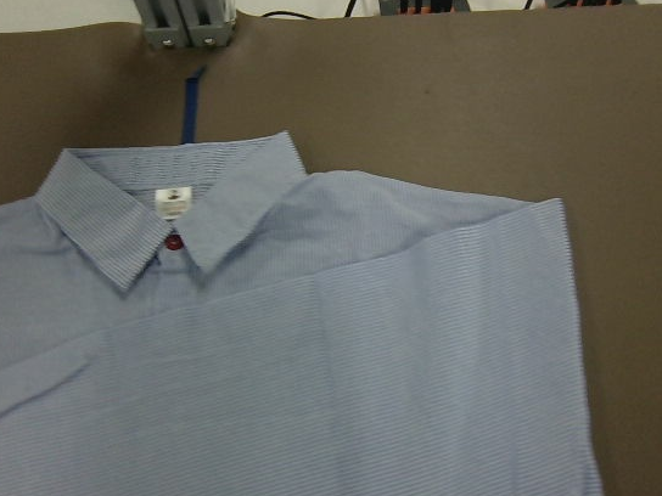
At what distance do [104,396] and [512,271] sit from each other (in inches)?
11.04

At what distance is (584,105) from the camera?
432mm

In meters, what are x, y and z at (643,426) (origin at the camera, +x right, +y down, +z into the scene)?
(0.195, 0.111, 0.343)

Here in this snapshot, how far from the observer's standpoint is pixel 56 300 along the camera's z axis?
1.272 feet

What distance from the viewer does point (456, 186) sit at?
41.0 centimetres

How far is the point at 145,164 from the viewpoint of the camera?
0.425m

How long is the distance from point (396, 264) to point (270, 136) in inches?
5.42

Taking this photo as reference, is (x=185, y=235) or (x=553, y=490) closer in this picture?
(x=553, y=490)

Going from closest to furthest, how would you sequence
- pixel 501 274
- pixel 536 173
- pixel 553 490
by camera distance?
pixel 553 490, pixel 501 274, pixel 536 173

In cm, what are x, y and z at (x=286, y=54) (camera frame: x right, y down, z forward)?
(-3.6, -15.8, 45.9)

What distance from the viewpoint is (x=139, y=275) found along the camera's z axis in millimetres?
394

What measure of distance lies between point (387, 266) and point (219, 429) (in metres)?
0.152

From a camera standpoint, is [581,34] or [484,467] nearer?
[484,467]

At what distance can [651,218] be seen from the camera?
1.295 ft

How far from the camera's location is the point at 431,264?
0.388m

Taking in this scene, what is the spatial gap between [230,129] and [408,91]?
5.59 inches

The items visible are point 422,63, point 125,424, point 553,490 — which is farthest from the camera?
point 422,63

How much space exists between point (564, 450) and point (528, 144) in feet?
0.721

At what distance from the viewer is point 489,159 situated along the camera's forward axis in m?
0.417

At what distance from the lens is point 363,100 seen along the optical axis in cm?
44.1

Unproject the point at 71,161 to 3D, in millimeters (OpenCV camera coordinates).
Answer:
(-190, -64, 420)

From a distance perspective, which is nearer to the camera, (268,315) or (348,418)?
(348,418)

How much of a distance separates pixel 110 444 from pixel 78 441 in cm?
2.0
